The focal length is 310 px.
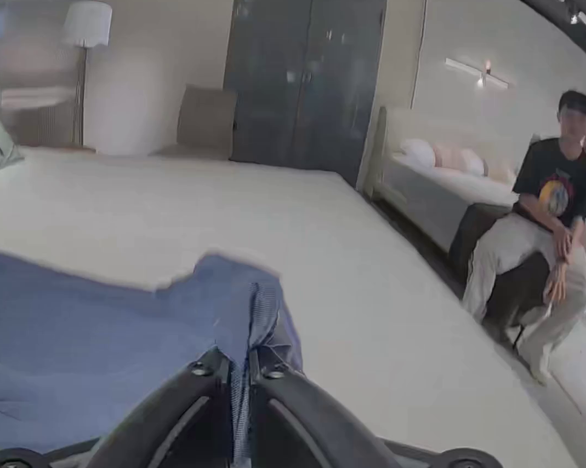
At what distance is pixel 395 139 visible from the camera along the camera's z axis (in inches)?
109.84

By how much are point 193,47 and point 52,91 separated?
128.8 cm

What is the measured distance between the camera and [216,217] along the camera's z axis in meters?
0.78

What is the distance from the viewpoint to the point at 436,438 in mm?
313

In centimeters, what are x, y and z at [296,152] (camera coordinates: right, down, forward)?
(4.2, -78.4, 296.2)

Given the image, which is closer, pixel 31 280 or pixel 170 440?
pixel 170 440

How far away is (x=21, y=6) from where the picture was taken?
1087mm

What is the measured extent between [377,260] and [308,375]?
40.1 cm

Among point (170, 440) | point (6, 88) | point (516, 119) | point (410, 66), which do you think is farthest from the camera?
point (516, 119)

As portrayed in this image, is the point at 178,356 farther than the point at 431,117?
No

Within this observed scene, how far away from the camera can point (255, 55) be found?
8.164ft

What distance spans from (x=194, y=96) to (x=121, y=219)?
148.3 centimetres

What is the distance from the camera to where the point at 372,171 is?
3.06 meters

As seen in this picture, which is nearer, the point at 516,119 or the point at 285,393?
the point at 285,393

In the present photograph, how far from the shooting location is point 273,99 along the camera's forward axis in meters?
2.70

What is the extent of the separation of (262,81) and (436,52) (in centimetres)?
185.7

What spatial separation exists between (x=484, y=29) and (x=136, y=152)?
13.184ft

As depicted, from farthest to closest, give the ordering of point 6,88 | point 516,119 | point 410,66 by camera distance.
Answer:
1. point 516,119
2. point 410,66
3. point 6,88

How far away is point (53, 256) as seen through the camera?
47.3 centimetres

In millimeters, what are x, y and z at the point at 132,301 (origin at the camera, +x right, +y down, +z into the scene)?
(-243, 107, 428)

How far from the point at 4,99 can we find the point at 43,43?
2.049 ft

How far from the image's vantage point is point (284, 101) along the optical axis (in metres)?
2.72

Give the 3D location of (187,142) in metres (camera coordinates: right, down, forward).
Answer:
(-0.676, -0.594, 1.879)
